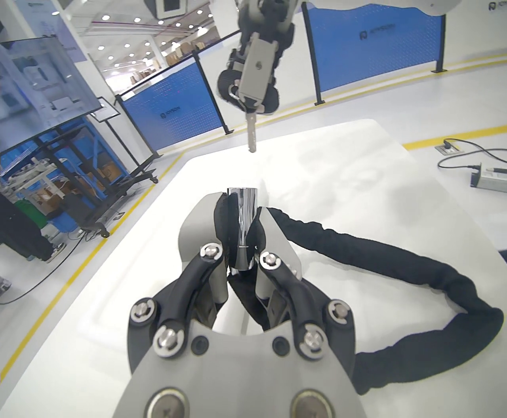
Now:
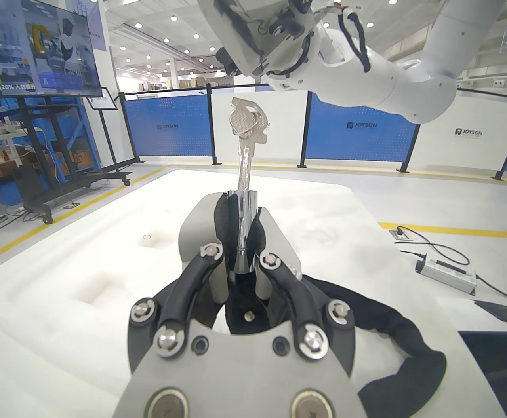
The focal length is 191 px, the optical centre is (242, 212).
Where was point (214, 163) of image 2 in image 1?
[227, 132]
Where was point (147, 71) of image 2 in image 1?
[131, 60]
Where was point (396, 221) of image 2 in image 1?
[441, 134]
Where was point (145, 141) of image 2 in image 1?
[156, 135]
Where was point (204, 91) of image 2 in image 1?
[192, 59]
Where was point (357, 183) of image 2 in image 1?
[389, 101]
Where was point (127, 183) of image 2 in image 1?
[156, 181]
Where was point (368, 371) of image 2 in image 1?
[410, 322]
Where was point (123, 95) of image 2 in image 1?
[120, 97]
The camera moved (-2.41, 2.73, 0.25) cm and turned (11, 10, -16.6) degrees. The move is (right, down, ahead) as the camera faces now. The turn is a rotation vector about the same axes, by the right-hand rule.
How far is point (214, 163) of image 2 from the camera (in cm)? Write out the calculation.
Same point in image 1: (227, 132)
Lens distortion: small
Corrected for the turn = (227, 132) rotated by (-11, -10, 16.6) degrees = (213, 165)
Disparity in y = 165 − 163 = 2 px, too small to triangulate
Estimated depth ≈ 316.7 cm
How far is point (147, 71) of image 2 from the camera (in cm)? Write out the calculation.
Same point in image 1: (131, 60)
Lens distortion: too large to triangulate
Estimated depth ≈ 433.6 cm
